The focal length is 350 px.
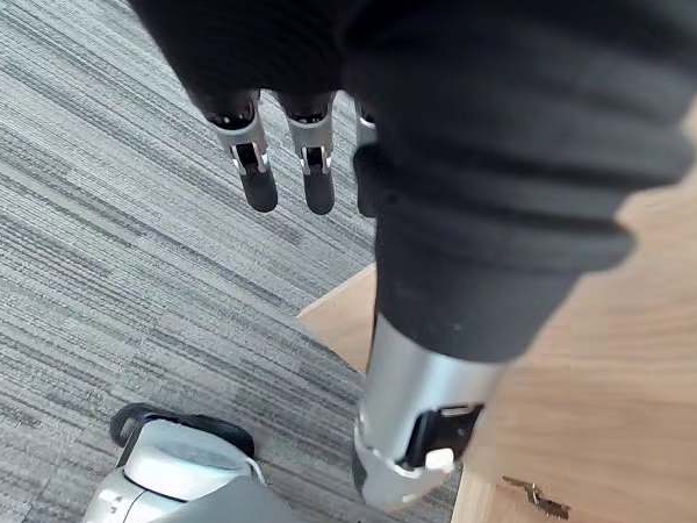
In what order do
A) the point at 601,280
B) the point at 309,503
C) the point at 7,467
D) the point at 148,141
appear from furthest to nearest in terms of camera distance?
the point at 148,141, the point at 309,503, the point at 7,467, the point at 601,280

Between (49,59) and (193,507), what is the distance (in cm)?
71.4

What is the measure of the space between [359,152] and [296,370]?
56.6 centimetres

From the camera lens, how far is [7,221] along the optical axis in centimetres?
50.5

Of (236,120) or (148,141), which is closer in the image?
(236,120)

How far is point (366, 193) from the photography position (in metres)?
0.063

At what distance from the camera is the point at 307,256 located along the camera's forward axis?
65.6 centimetres

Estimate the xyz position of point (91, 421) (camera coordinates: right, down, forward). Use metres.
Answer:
(-0.337, 0.210, 0.472)

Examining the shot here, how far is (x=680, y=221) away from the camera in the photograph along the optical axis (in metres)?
0.135

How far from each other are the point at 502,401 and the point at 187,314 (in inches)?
17.86

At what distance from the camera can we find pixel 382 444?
0.075 m

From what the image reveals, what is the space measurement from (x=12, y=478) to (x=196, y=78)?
598 millimetres

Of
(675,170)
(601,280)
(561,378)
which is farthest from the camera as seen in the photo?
(561,378)

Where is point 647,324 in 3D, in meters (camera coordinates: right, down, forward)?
(0.154, 0.033, 0.178)

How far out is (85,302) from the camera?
20.06 inches

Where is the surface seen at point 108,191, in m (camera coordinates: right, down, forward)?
(-0.367, -0.107, 0.563)

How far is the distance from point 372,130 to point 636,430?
0.294 meters

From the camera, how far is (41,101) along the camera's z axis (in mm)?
566

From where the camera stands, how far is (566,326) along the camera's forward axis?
21.2cm

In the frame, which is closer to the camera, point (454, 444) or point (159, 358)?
point (454, 444)

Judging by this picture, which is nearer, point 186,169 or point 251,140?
point 251,140

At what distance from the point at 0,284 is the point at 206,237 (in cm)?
26.2

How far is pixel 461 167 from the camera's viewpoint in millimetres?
47
